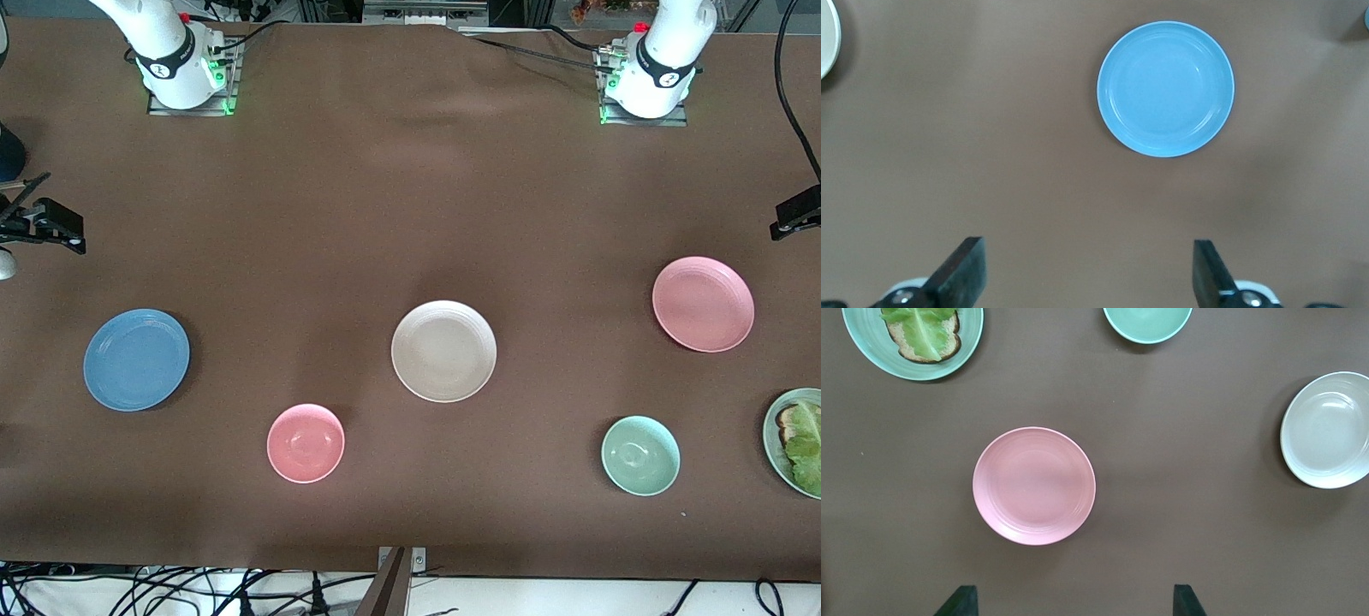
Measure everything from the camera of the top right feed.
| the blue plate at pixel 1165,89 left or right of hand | right |
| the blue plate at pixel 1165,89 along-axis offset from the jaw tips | 37.8 cm |
